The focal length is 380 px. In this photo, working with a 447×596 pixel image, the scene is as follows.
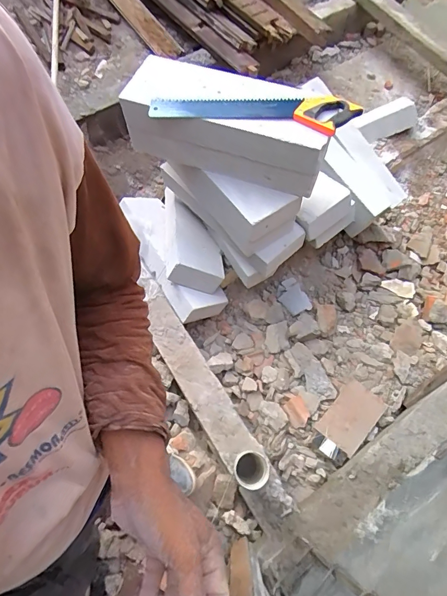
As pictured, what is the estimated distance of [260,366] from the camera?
1.599 metres

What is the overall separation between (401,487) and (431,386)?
0.446 meters

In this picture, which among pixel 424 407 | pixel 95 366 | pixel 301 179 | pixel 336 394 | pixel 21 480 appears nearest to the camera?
pixel 21 480

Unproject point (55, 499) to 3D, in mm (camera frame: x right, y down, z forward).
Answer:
(-151, 181, 344)

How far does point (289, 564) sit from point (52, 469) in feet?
3.635

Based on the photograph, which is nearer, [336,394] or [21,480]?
[21,480]

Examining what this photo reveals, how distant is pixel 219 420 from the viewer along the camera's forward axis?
1337 millimetres

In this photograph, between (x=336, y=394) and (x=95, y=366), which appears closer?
(x=95, y=366)

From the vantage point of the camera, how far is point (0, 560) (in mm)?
313

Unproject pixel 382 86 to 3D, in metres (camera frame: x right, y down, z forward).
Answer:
(0.974, -1.297, 2.350)

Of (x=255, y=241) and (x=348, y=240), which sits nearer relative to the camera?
(x=255, y=241)

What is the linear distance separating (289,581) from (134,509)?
104.1cm

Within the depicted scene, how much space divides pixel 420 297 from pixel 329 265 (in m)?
0.419

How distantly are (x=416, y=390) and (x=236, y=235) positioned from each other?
0.949 metres

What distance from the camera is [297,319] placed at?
5.370 feet

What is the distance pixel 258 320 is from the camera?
1.666 meters

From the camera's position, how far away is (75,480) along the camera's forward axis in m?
0.352

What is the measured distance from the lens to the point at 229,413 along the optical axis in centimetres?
136.0

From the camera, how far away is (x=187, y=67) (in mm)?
1157

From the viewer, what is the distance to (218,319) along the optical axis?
5.547 ft

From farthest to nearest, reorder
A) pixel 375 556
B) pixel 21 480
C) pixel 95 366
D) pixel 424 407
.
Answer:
pixel 424 407 > pixel 375 556 > pixel 95 366 > pixel 21 480

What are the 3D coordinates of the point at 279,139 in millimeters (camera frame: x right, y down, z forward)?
(151, -428, 1032)

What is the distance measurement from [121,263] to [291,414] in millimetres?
1277
